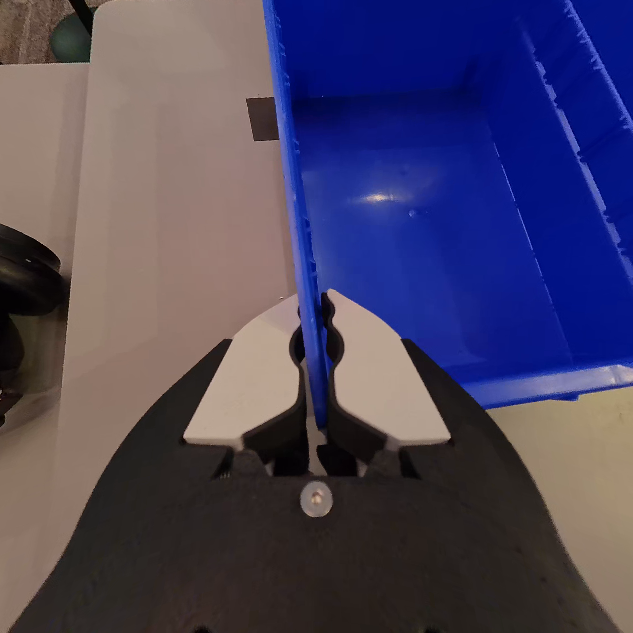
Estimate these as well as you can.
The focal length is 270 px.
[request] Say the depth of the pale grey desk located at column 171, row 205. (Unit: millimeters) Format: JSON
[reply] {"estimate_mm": 216}
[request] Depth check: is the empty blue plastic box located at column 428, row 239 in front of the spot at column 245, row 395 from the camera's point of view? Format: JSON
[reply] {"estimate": false}
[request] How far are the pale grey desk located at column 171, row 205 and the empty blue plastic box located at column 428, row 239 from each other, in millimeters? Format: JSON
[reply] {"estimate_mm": 211}
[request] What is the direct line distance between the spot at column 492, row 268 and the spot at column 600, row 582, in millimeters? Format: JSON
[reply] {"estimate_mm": 215}
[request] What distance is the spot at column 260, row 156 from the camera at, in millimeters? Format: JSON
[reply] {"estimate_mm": 231}
